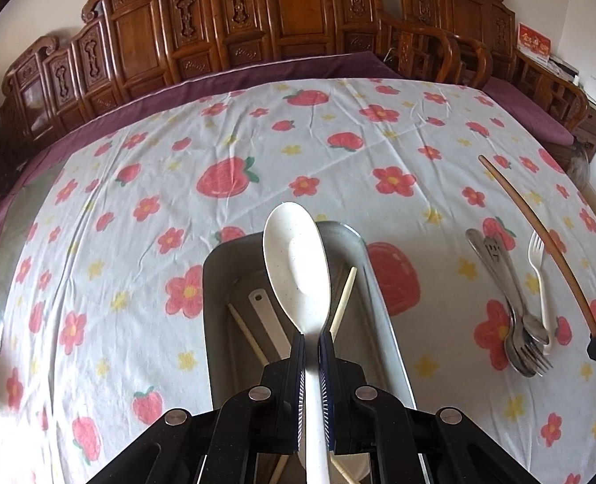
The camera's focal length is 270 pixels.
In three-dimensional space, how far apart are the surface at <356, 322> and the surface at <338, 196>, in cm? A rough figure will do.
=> 15
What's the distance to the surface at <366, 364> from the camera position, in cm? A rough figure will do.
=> 20
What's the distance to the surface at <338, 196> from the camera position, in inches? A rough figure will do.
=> 12
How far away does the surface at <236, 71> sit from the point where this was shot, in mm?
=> 907
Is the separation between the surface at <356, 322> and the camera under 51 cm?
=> yep
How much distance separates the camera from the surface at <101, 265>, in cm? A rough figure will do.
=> 28
